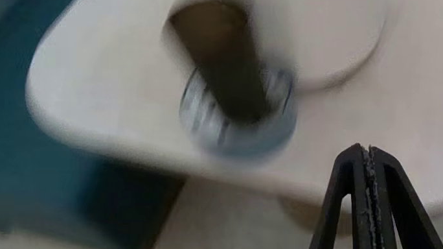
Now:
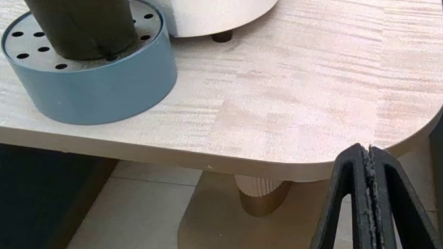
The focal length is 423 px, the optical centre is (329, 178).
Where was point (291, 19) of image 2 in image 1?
[388, 53]
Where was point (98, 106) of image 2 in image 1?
[244, 153]
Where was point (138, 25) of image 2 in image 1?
[270, 86]
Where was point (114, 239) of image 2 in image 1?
hidden
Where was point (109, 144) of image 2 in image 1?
[251, 179]
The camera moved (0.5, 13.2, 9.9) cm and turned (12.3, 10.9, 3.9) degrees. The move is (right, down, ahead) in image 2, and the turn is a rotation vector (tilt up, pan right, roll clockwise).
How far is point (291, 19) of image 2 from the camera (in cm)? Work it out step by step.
In image 1: (388, 53)
Lens distortion: small
Without the rotation = (388, 53) rotated by (-12.3, -10.9, -3.9) degrees = (301, 147)
Parallax in y = 147 - 19 = 128 px
Pixels from centre = 147 - 178 = -31 px
Depth = (focal length * move down - pixels from centre * move ahead) / parallax = (423 * 13.2 - (-31) * 9.9) / 128 = (5583.6 - (-306.9)) / 128 = 5890.5 / 128 = 46.0 cm
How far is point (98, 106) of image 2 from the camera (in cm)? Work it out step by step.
In image 1: (244, 153)
Lens distortion: small
Without the rotation = (244, 153) rotated by (-12.3, -10.9, -3.9) degrees = (156, 255)
Parallax in y = 255 - 106 = 149 px
Pixels from centre = 255 - 178 = 77 px
Depth = (focal length * move down - pixels from centre * move ahead) / parallax = (423 * 13.2 - 77 * 9.9) / 149 = (5583.6 - 762.3) / 149 = 4821.3 / 149 = 32.4 cm
